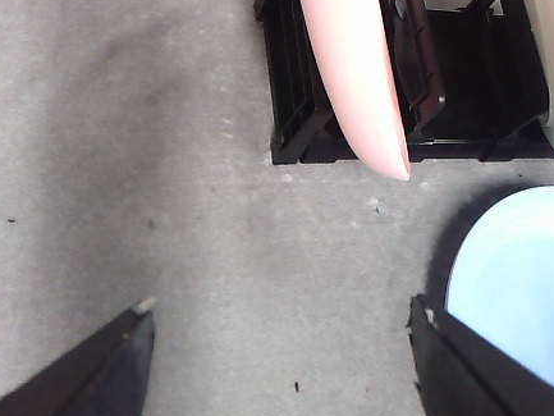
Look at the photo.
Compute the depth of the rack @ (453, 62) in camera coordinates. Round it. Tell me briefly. The depth is 16 inches.
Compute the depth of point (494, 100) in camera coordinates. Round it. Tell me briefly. The depth is 16 inches.
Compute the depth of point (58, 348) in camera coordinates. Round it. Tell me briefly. The depth is 12 inches.
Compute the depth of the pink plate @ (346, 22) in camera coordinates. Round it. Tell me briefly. The depth is 9 inches.
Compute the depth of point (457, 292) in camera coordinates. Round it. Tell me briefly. The depth is 14 inches.
